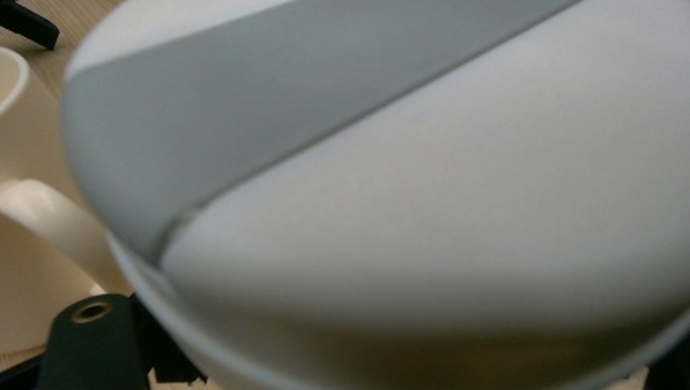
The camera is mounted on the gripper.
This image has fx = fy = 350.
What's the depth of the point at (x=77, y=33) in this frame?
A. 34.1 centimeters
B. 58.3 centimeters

A.

